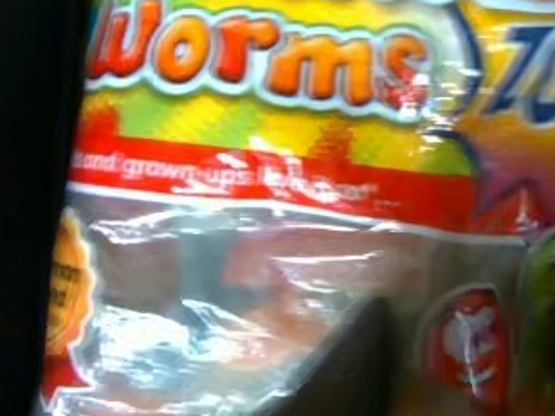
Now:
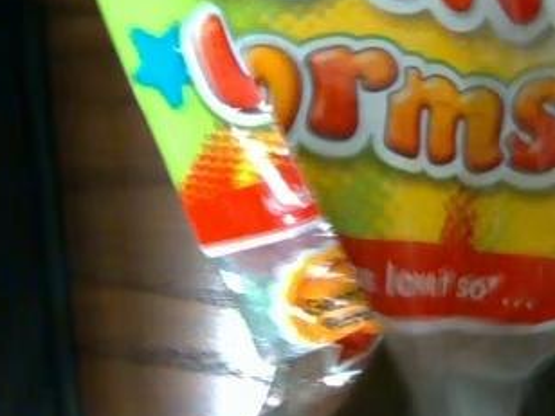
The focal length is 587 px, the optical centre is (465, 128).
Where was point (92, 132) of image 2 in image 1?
hidden
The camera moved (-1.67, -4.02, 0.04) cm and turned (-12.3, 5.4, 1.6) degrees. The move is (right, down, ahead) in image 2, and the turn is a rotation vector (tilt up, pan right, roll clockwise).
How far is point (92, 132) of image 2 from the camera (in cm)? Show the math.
In image 1: hidden, so can't triangulate
Depth by eye ≈ 10.8 cm
